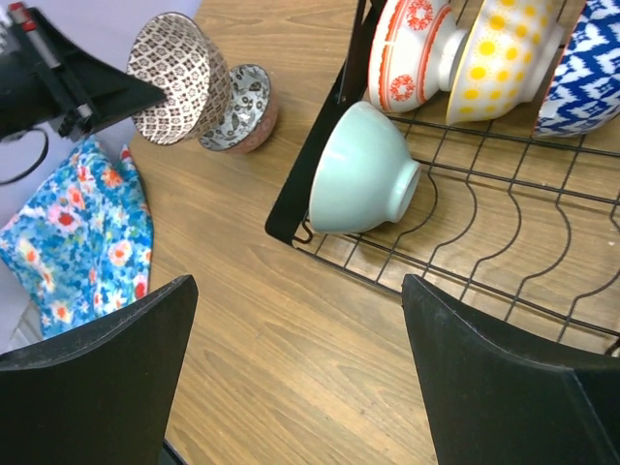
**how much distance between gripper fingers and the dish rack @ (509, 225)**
approximately 247 millimeters

